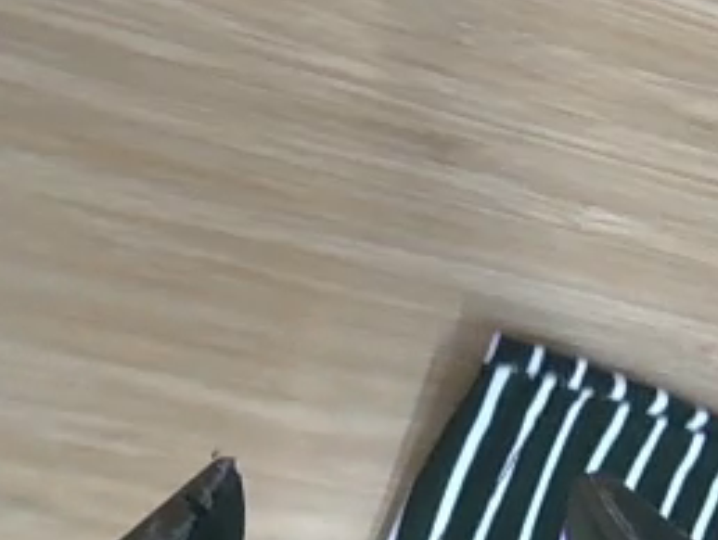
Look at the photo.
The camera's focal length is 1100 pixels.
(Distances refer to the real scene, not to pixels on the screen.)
Distance (pixel (538,405), pixel (658,162)): 0.054 metres
d(pixel (68,48), pixel (185,290)): 0.047 metres
camera depth of pixel (427,282): 0.213 metres
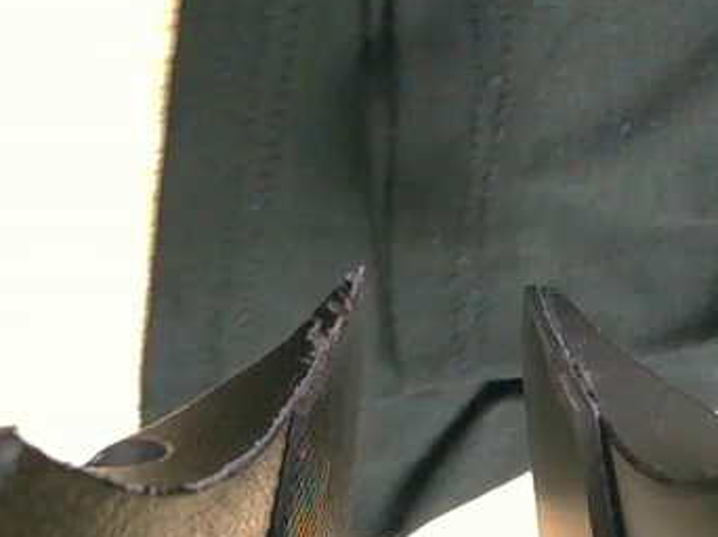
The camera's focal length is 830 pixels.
Distance (pixel (641,145), pixel (139,129)): 0.100 metres
d(pixel (410,156), pixel (368,173)): 0.009 metres
camera depth of pixel (641,145): 0.168 metres
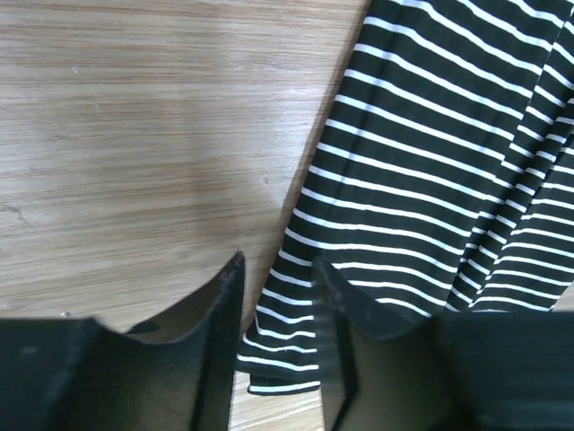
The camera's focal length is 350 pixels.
Distance (pixel (350,400), pixel (549,115)): 0.186 metres
d(pixel (364,101), pixel (134,106)): 0.086 metres
camera depth of pixel (470,47): 0.145 metres
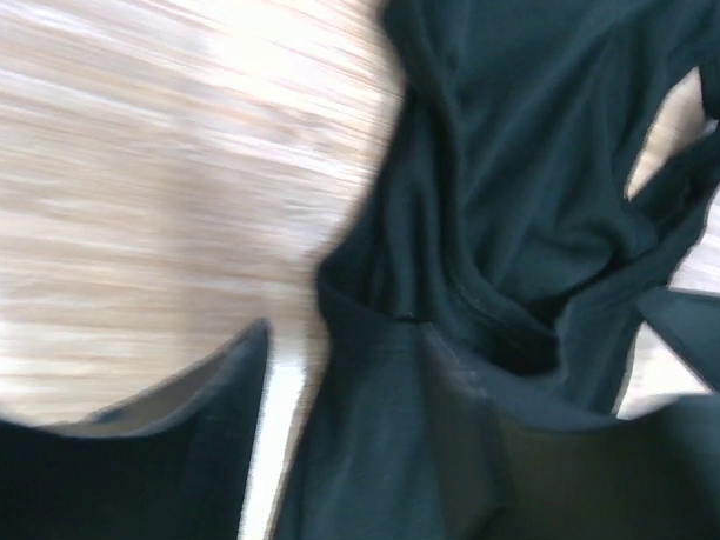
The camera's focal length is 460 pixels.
Distance (pixel (375,382), pixel (434,11)): 0.128 metres
d(pixel (347,202), pixel (151,527)): 0.114 metres
camera depth of pixel (238,460): 0.108 metres
